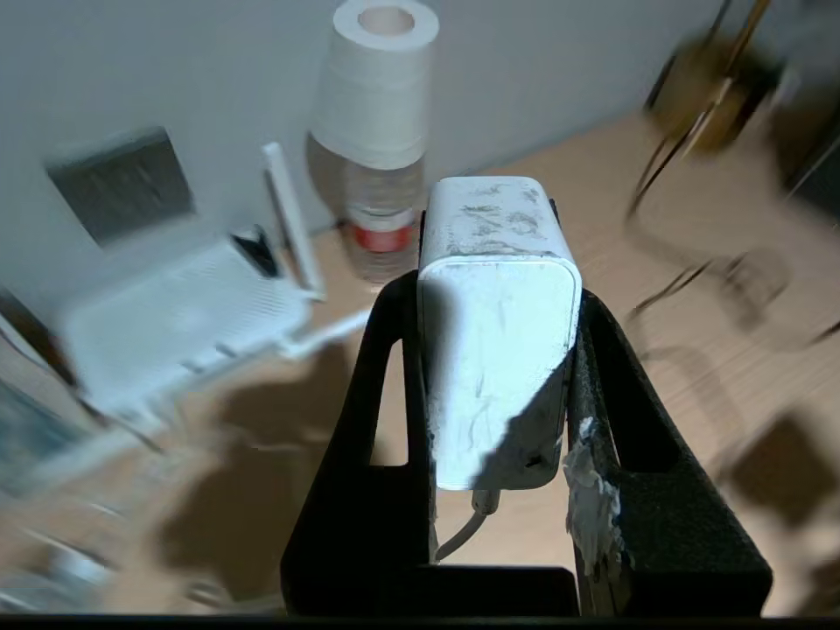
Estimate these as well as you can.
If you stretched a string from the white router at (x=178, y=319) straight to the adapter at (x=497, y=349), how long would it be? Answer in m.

0.507

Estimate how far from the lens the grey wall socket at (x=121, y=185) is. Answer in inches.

18.3

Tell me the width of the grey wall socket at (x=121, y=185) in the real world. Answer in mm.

92

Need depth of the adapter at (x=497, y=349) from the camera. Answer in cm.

10.9

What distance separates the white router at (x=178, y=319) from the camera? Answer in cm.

54.4

